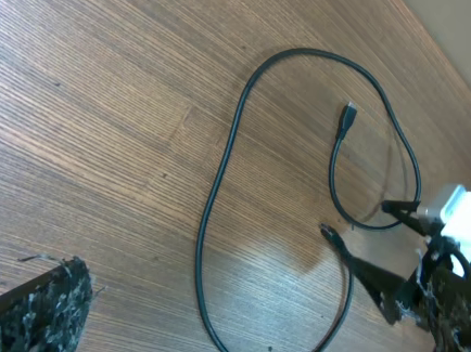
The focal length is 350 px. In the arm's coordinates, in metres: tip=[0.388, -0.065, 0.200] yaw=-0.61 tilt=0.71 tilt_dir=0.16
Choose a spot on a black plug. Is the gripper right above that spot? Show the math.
Black plug: pixel (347, 115)
Going straight down, the gripper lands at: (118, 203)
Gap right in the image ≈ 0.244 m
Gap up in the image ≈ 0.090 m
Image right, in the arm's axes = (cos(yaw), sin(yaw)) = (cos(-0.61), sin(-0.61)) = (0.820, -0.573)
Image up, in the arm's axes = (-sin(yaw), cos(yaw)) = (0.573, 0.820)
Move = gap right × image right + gap up × image up = 0.244 × (0.820, -0.573) + 0.090 × (0.573, 0.820) = (0.252, -0.066) m
Target = tip + move = (0.388, -0.065) + (0.252, -0.066) = (0.640, -0.131) m
Length of the move = √(0.252² + (-0.066)²) = 0.260 m
Lined up (within 0.02 m)? 0.260 ≥ 0.02, so no
